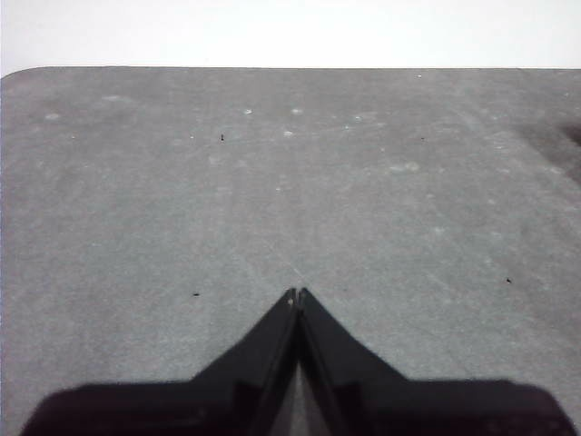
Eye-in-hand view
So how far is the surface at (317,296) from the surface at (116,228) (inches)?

6.6 inches

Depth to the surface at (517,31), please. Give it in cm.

68.7 centimeters

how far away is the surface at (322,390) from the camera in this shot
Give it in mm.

85 millimeters

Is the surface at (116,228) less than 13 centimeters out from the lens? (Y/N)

N

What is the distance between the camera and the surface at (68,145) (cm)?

43.5 centimeters

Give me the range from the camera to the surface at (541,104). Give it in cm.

58.7 centimeters

